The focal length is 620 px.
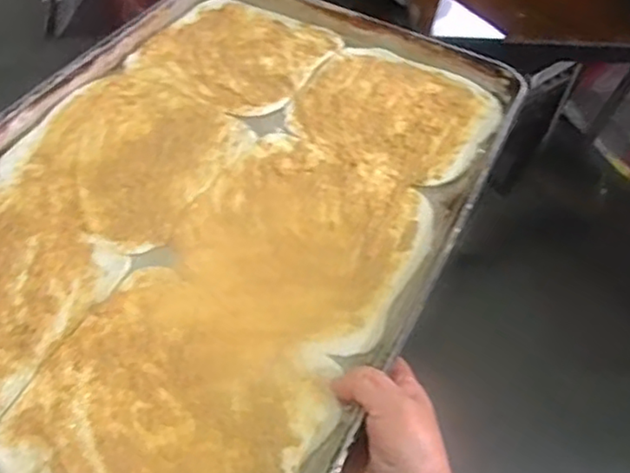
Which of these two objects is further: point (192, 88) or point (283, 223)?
point (192, 88)

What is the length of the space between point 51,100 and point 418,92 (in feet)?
1.224

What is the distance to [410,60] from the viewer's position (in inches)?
27.32

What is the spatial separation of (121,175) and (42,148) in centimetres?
8.4

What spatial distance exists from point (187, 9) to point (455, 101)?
1.084 ft

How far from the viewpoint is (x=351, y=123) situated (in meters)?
0.625

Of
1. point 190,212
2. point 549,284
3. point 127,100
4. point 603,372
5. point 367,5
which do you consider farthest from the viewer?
point 549,284

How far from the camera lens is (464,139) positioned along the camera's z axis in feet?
2.051

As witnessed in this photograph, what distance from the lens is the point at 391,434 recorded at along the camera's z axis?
0.383 meters

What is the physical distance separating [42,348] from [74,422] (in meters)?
0.061

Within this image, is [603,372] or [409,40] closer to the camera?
[409,40]

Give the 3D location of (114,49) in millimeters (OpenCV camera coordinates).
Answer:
(-217, -202, 650)

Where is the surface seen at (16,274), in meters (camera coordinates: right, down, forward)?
(-0.229, 0.029, 0.458)

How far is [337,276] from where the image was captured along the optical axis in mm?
494

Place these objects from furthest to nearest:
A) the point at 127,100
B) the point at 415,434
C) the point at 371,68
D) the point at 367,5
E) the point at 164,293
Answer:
the point at 367,5 → the point at 371,68 → the point at 127,100 → the point at 164,293 → the point at 415,434

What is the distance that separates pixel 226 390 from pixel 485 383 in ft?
4.623

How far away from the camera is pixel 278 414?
41.5 cm

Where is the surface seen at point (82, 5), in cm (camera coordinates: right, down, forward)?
(-84.7, -83.9, 218.4)

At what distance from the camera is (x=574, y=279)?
171.7 centimetres

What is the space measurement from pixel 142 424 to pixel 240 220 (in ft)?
0.620

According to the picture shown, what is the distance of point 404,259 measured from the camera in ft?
1.682

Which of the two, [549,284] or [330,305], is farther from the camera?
[549,284]

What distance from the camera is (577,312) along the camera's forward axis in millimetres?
1680
